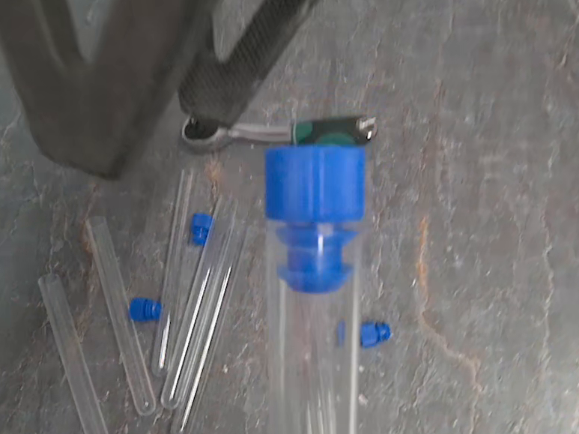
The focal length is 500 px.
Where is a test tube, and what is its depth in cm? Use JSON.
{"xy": [111, 277], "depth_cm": 38.3}
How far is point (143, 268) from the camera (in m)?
0.382
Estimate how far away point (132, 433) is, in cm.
34.5
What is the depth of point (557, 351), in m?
0.322
